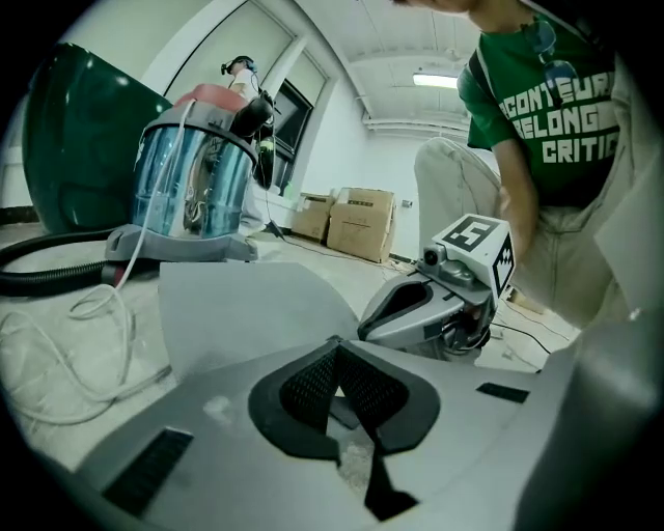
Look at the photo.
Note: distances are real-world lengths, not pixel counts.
(1) How far would I have to move to get from the point at (315, 169) to the point at (404, 334) in a straight line?
Solution: 2.23 meters
(2) how far is it the point at (395, 188) to the point at (343, 211)
Solution: 1.79 meters
(3) Depth to the point at (406, 251), please.
Solution: 2.69 meters
(4) Please tell me whether the point at (395, 188) or the point at (404, 334) is farther from the camera.
Solution: the point at (395, 188)
(5) How far does the camera sit from the point at (315, 169)?
Solution: 1.89 meters
(6) The point at (343, 211) or the point at (332, 255), farther from camera?
Solution: the point at (343, 211)
(7) At what distance from the camera does the point at (229, 218) appear?
Solution: 0.33 meters
